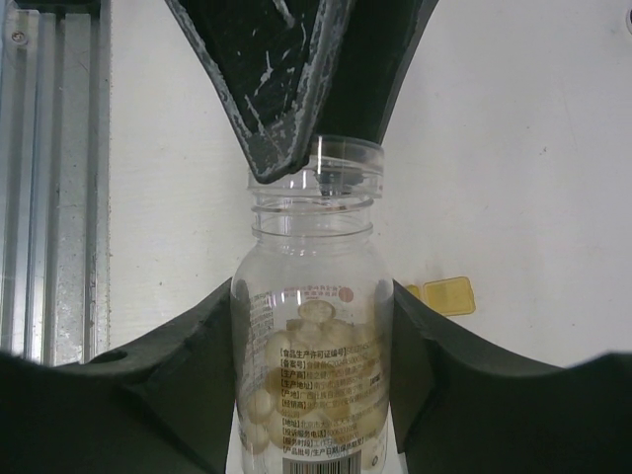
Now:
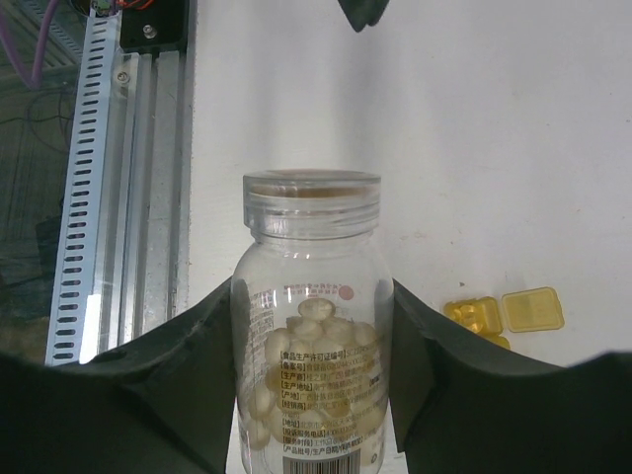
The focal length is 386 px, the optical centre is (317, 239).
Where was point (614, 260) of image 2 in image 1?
[514, 250]
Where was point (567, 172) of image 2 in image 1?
[479, 170]
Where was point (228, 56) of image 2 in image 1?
[150, 28]
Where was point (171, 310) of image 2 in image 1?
[89, 305]
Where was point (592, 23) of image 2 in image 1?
[501, 35]
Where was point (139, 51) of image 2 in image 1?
[39, 9]
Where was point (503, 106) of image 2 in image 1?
[426, 105]
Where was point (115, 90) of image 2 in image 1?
[9, 52]
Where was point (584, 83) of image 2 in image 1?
[494, 90]
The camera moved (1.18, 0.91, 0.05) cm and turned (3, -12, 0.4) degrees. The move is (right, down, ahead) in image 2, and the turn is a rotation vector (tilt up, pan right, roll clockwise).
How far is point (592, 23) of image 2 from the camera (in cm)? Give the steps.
Same point in image 1: (501, 35)
Lens distortion: small
Corrected for the turn = (501, 35) rotated by (-3, 12, -0.4) degrees = (604, 33)
Shift in x = 604 − 592 = 12 px
Pixels from centre = 604 − 317 = 287 px
Depth = (focal length × move right − pixels from centre × move ahead) ÷ shift = (386 × 1.18 − 287 × 0.05) ÷ 12 = (455.48 − 14.35) ÷ 12 = 441.13 ÷ 12 = 36.8 cm
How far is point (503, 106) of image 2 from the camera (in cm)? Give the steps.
Same point in image 1: (426, 105)
Lens distortion: small
Corrected for the turn = (426, 105) rotated by (-3, 12, -0.4) degrees = (516, 116)
Shift in x = 516 − 503 = 13 px
Pixels from centre = 516 − 317 = 199 px
Depth = (focal length × move right − pixels from centre × move ahead) ÷ shift = (386 × 1.18 − 199 × 0.05) ÷ 13 = (455.48 − 9.95) ÷ 13 = 445.53 ÷ 13 = 34.3 cm
